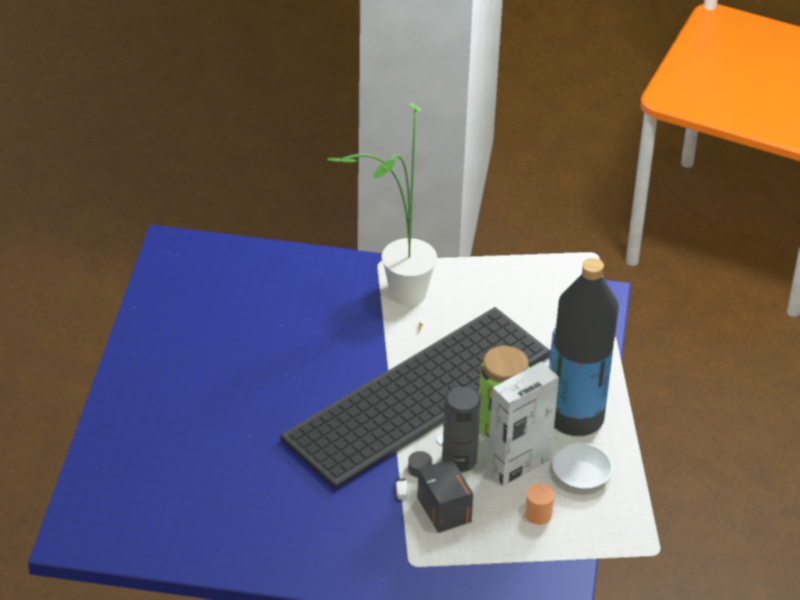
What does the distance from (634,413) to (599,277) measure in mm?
1562

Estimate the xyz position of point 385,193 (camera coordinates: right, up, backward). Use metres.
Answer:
(-0.030, 0.220, -4.549)

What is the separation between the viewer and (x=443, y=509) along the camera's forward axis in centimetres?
311.7

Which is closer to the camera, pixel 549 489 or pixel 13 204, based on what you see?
pixel 549 489

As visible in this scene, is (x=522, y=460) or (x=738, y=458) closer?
(x=522, y=460)

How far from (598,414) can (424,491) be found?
1.000ft

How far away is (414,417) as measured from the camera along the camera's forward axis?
329.5 cm

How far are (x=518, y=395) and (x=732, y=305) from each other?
1.866 m

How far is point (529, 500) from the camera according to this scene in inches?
123.73

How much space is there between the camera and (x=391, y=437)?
3.265 m

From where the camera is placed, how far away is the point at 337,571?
3097mm

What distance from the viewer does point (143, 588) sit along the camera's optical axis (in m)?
3.097

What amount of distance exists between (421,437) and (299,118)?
2.153 meters

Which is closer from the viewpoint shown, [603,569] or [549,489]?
[549,489]

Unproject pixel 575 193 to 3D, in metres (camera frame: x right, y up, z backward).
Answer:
(0.410, 0.249, -5.142)

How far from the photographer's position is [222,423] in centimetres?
329.7

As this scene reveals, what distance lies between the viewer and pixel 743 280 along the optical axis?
4939 mm
